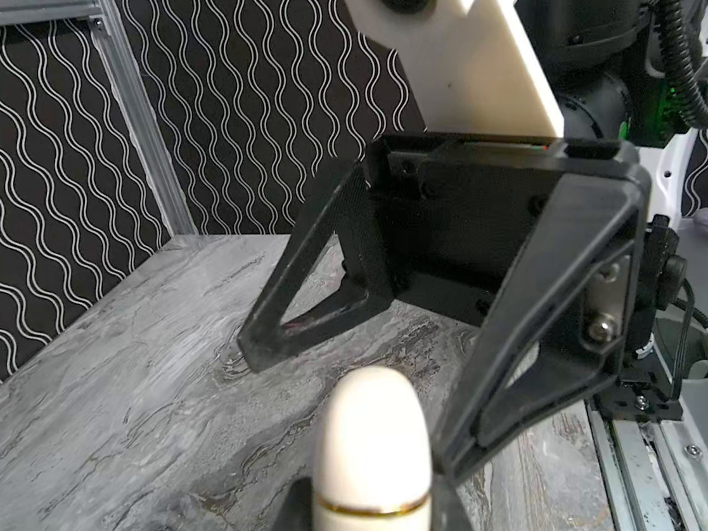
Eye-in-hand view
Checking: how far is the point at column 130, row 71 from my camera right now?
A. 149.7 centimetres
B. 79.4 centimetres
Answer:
B.
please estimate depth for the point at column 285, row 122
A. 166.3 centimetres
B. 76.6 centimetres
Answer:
B.
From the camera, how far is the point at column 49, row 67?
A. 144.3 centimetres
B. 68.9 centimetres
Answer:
B.
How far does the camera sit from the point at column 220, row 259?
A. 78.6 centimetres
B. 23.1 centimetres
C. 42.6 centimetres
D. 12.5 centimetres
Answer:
A.
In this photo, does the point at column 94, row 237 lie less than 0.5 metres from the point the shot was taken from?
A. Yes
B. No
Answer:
B.
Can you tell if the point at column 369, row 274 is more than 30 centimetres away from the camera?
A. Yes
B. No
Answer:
B.
